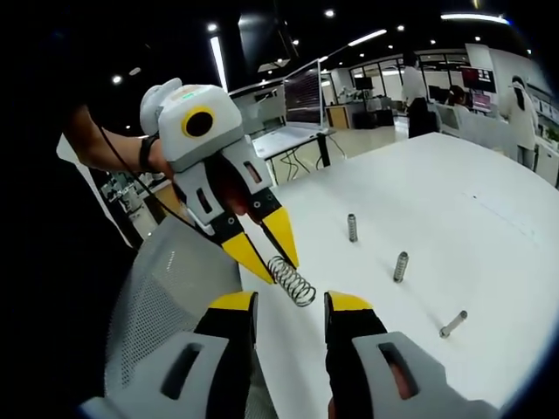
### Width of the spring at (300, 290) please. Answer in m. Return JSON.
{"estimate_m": 0.015}

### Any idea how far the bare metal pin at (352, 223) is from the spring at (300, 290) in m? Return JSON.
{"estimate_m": 0.219}

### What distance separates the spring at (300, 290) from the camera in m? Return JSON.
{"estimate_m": 0.115}

